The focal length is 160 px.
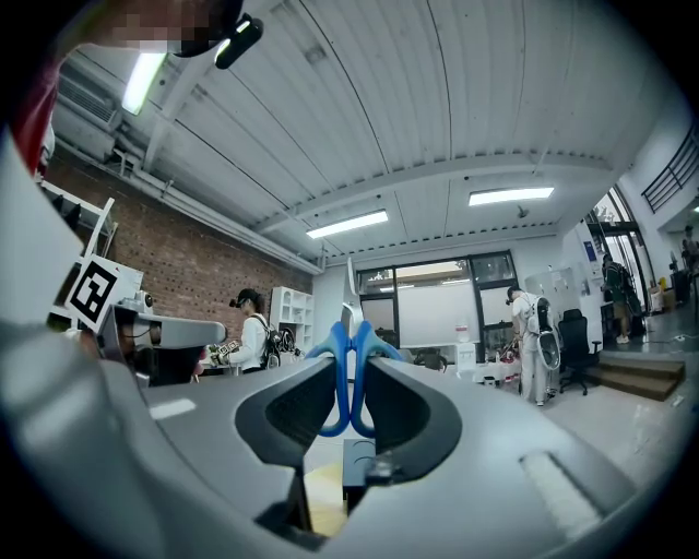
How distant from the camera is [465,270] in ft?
9.750

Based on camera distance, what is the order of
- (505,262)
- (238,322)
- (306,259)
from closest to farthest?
(238,322), (505,262), (306,259)

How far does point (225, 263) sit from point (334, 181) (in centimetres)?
201.6

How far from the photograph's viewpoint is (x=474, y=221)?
237.8cm

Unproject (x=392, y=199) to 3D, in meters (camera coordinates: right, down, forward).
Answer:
(0.565, -1.054, 2.099)

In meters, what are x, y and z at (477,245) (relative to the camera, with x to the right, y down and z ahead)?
(2.549, -0.627, 2.817)

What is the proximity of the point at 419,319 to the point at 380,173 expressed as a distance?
8.962 ft

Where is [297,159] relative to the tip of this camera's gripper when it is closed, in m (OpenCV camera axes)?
(-0.566, -1.295, 1.393)

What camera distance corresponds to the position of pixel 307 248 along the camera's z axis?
3.538 meters

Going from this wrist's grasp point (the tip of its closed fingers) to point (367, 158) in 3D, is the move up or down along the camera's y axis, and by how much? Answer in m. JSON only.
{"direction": "up", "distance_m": 1.291}

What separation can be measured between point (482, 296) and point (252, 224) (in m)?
4.466

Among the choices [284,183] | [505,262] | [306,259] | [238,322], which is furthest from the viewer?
[306,259]

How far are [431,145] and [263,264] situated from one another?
10.163 ft

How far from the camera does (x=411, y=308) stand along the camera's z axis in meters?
3.274

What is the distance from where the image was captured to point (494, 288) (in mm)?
2611

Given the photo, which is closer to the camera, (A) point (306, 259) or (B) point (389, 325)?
(B) point (389, 325)

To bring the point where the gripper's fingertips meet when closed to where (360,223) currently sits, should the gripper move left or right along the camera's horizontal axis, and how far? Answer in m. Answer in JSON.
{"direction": "right", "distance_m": 0.130}

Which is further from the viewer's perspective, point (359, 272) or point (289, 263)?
point (359, 272)

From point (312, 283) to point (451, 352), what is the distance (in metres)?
3.449

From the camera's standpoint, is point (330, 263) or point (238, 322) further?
point (330, 263)

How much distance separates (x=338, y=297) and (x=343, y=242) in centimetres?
125.4

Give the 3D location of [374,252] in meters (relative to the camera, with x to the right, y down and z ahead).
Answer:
(0.502, -0.518, 3.590)

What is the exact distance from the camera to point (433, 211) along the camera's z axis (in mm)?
2278

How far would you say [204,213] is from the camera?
5.404 feet

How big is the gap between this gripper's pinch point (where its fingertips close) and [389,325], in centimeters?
352.3

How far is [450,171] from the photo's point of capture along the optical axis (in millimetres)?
1363

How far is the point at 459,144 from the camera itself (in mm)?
1206
